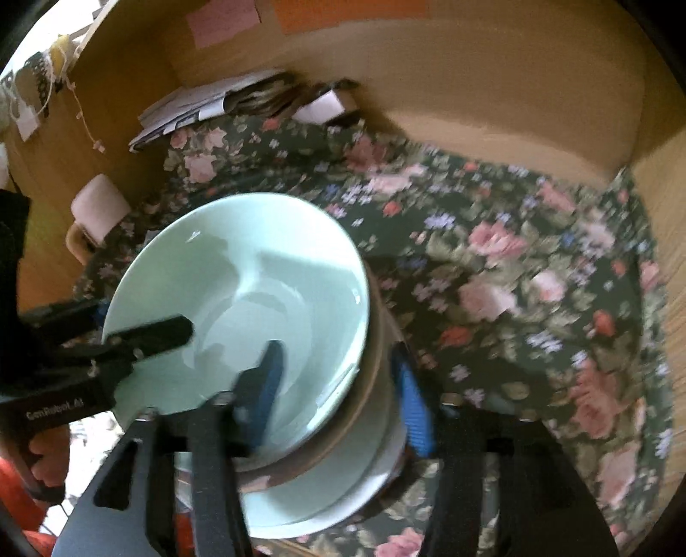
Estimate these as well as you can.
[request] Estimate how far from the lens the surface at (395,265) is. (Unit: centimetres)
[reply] About 22.0 cm.
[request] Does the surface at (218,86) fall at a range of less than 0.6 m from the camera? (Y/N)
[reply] Y.
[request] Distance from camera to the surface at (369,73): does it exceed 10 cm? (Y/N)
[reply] Y.
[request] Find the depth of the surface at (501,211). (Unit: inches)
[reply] About 9.3 in.
